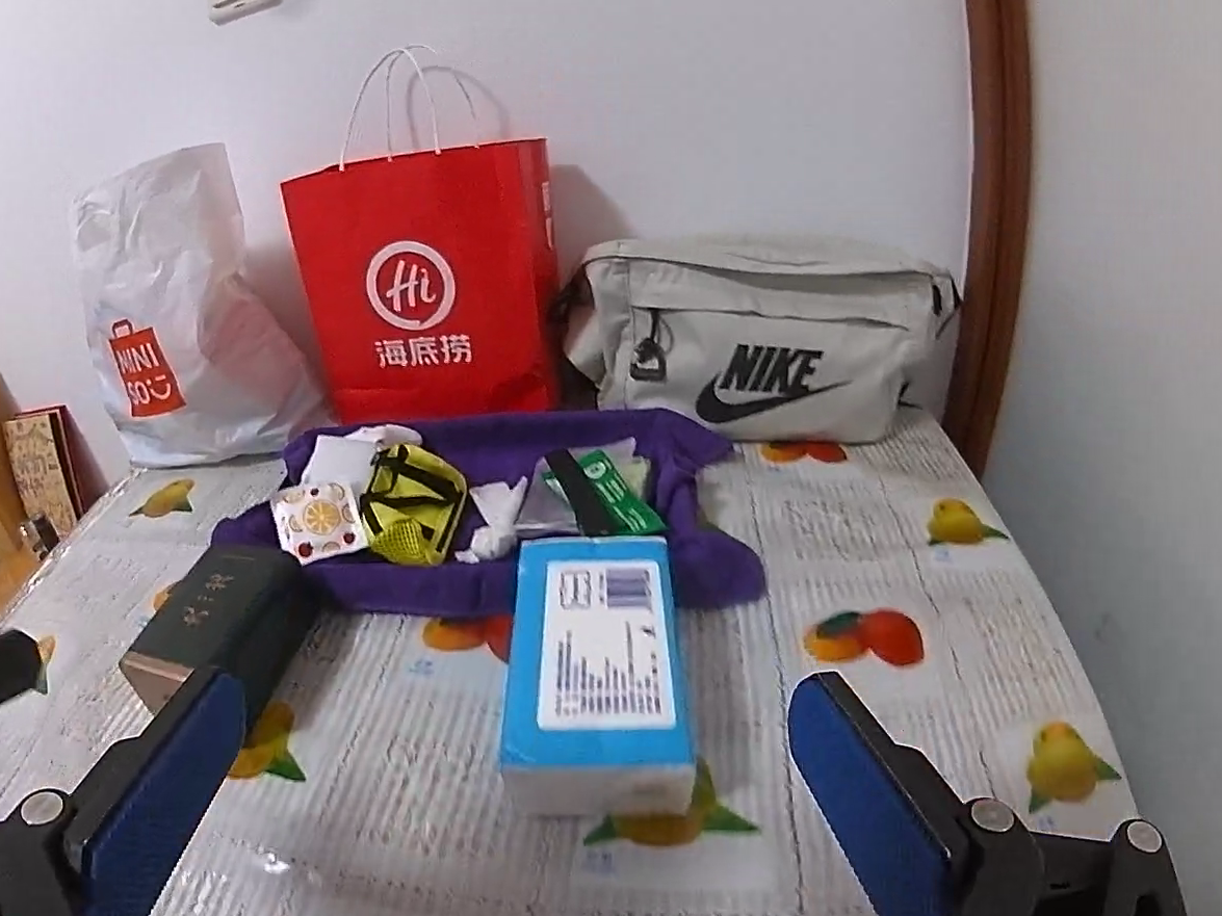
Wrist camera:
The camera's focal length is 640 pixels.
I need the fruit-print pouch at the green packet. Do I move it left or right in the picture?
right
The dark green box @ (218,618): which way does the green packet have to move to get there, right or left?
left
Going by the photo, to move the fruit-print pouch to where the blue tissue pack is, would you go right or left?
right
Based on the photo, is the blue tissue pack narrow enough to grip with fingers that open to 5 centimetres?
no
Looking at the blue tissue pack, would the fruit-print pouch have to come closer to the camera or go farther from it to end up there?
closer
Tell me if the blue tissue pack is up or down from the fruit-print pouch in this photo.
down
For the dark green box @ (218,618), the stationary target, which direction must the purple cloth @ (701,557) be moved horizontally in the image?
left
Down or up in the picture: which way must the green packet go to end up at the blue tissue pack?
down
